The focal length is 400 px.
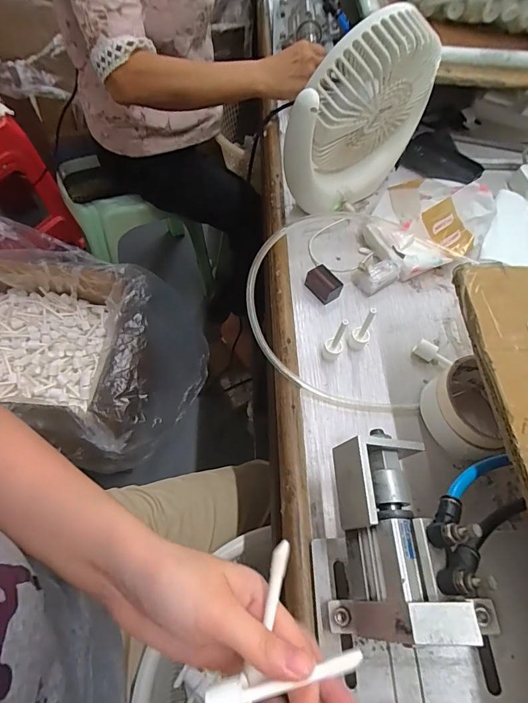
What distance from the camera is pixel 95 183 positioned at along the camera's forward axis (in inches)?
37.24

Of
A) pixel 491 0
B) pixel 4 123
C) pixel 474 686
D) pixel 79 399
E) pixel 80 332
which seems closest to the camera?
pixel 474 686

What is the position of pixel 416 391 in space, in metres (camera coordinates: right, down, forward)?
(0.159, 0.041, 0.426)

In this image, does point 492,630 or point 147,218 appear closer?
point 492,630

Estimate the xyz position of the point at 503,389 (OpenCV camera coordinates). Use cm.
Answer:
(16.3, 2.6, 27.9)

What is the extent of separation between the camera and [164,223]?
55.94 inches

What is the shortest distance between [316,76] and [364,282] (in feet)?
0.71

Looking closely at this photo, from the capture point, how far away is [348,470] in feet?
0.99

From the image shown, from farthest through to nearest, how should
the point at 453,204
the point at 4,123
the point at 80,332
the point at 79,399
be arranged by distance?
the point at 4,123, the point at 80,332, the point at 79,399, the point at 453,204

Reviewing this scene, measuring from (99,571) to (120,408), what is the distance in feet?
1.47

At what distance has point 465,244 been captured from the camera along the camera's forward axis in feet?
1.62

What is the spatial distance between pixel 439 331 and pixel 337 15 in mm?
559

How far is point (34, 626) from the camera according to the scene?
22.3cm

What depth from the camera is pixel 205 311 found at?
1.36 meters

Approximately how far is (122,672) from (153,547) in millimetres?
262

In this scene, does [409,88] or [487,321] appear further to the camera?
[409,88]

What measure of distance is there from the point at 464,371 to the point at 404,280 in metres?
0.14

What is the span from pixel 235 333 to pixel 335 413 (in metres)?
0.74

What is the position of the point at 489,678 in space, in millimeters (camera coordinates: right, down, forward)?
(146, 212, 270)

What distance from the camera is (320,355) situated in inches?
17.26

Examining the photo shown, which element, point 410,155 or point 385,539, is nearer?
point 385,539

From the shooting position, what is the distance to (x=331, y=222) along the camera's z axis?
528 mm

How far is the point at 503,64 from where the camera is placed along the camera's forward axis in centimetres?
53.0
